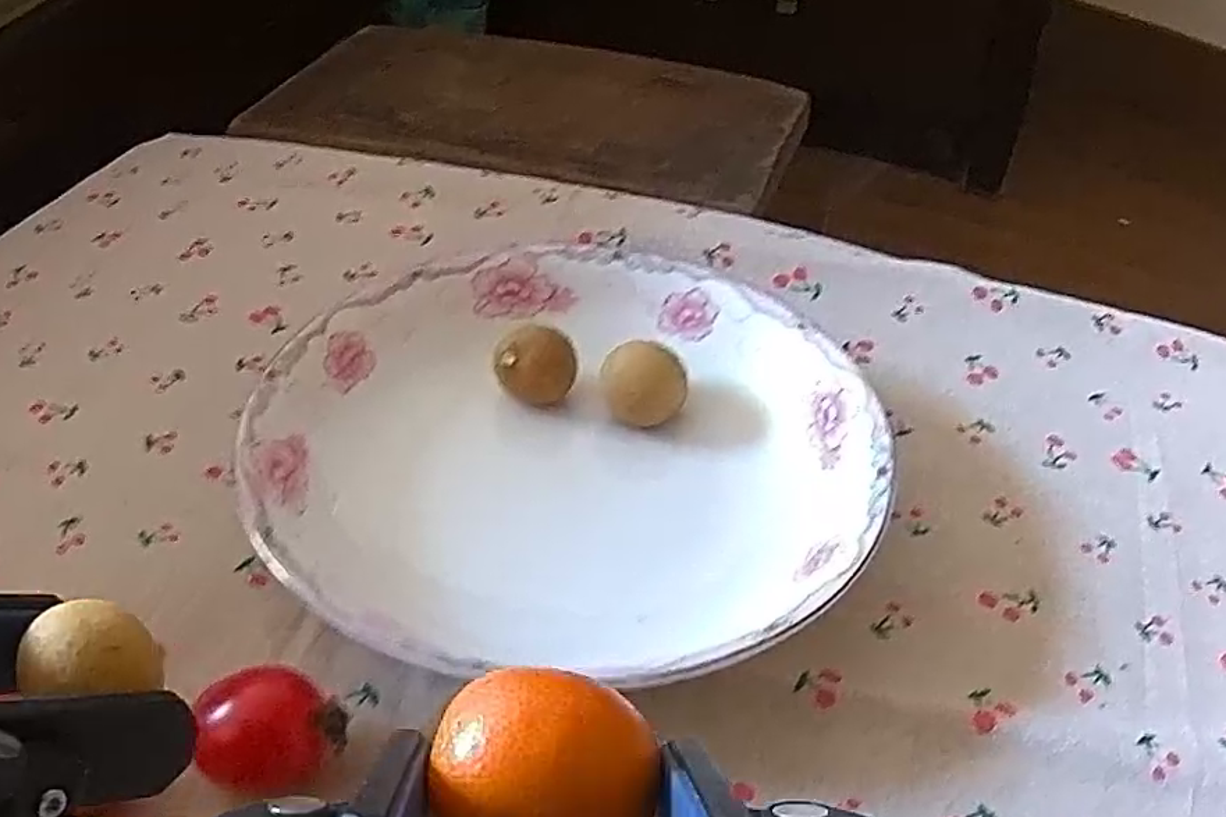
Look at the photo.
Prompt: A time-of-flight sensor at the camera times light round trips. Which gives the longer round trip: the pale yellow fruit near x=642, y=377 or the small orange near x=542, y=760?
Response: The pale yellow fruit

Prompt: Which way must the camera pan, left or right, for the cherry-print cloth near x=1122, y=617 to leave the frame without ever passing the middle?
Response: Left

